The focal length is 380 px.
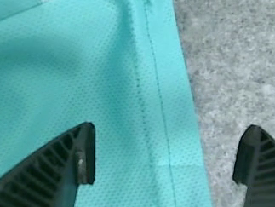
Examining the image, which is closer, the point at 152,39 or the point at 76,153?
the point at 76,153

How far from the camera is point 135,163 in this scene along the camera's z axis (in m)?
0.152

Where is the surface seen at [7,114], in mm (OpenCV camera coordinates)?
(-52, 4, 154)

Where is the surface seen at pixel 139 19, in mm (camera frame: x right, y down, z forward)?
(1, -34, 151)

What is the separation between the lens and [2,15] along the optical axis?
155 mm

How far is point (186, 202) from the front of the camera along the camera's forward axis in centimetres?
15.1

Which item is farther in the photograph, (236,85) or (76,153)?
(236,85)

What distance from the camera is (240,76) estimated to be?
0.496ft

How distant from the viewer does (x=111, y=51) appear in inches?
6.03

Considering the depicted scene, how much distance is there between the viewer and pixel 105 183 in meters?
0.152

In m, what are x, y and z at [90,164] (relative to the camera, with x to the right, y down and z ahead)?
(-0.014, 0.019, 0.120)

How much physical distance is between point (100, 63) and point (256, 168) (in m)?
0.076

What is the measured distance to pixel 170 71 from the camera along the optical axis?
15.2cm

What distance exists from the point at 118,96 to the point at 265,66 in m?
0.060

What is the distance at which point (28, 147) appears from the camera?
0.484 ft

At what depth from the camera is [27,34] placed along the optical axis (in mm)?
155

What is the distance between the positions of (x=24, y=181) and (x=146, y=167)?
61mm

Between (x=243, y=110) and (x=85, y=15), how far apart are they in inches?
2.91

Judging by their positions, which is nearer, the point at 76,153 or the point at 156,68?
the point at 76,153

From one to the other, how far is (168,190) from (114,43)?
0.061 m
